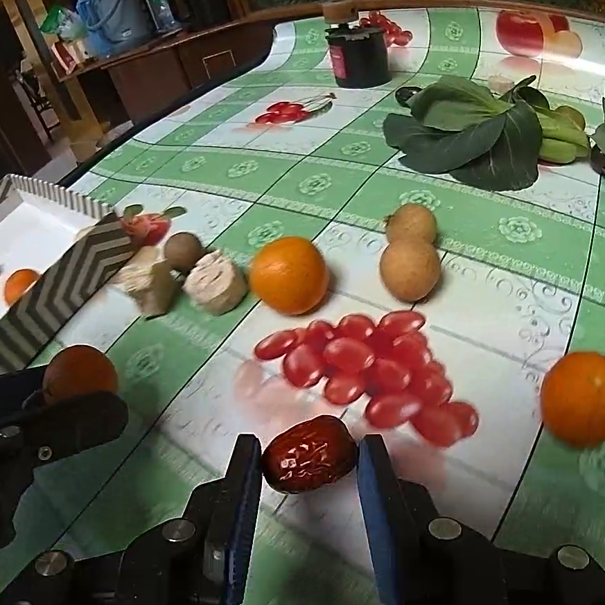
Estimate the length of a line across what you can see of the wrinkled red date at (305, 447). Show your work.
Real size ≈ 1.9 cm
Endpoints: (296, 424), (321, 487)
Size in the image = √((321 − 296)² + (487 − 424)²) = 68 px
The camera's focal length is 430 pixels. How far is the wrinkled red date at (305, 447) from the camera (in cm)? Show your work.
Distance from the camera = focal length × real size / size in the image = 430 × 1.9 / 68 = 12.0 cm
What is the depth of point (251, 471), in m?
0.103
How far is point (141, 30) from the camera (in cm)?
118.1
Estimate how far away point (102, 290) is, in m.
0.242
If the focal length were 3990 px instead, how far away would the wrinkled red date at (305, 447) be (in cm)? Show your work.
Distance from the camera = focal length × real size / size in the image = 3990 × 1.9 / 68 = 111.5 cm
